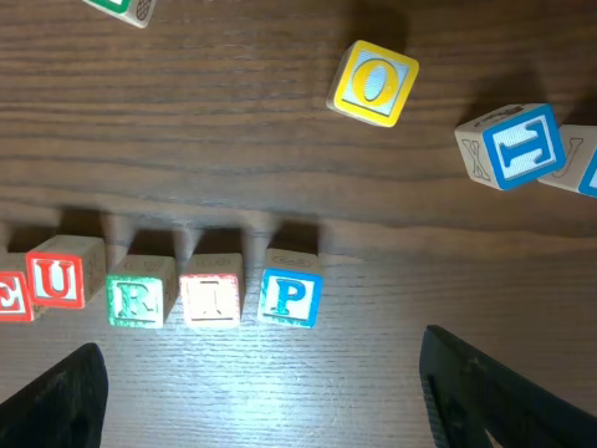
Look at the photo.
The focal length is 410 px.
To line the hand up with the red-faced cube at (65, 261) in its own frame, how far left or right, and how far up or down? 9.6 cm left; 3.4 cm down
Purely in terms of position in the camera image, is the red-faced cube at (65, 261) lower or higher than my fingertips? higher
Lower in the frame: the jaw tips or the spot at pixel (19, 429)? the spot at pixel (19, 429)
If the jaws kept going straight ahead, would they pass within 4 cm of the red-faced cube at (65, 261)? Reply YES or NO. NO
